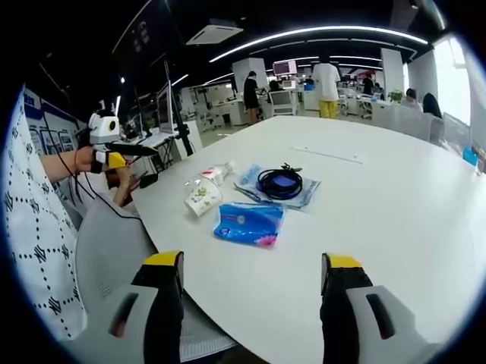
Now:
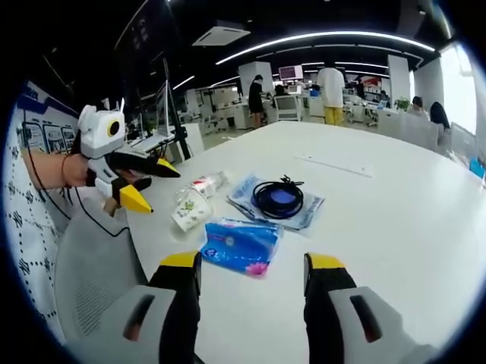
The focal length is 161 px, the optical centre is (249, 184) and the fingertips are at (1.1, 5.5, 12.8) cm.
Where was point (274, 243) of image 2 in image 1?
[280, 217]
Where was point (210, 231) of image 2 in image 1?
[224, 212]
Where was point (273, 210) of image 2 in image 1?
[276, 193]
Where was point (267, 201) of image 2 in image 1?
[271, 185]
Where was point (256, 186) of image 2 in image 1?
[260, 174]
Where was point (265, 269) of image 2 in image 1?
[274, 240]
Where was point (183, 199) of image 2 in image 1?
[195, 187]
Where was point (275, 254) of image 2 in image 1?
[281, 227]
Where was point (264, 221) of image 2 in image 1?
[269, 202]
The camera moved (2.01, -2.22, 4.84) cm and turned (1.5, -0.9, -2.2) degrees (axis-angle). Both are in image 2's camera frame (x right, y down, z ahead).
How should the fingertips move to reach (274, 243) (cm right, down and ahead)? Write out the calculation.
In image 1: (280, 217)
Lens distortion: too large to triangulate
Depth by eye ≈ 24.2 cm
Right of the camera ≈ 3.9 cm
Down from the camera ≈ 9.3 cm
From the fingertips = (right, down, depth) − fingertips = (3.9, 9.3, 24.2) − (1.1, 5.5, 12.8) = (2.8, 3.8, 11.4) cm
Between the fingers? no
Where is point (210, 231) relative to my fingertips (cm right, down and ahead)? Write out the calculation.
In image 1: (224, 212)
Lens distortion: too large to triangulate
Depth by eye ≈ 27.7 cm
Right of the camera ≈ -7.1 cm
Down from the camera ≈ 8.6 cm
From the fingertips = (right, down, depth) − fingertips = (-7.1, 8.6, 27.7) − (1.1, 5.5, 12.8) = (-8.2, 3.1, 14.9) cm
Between the fingers? no
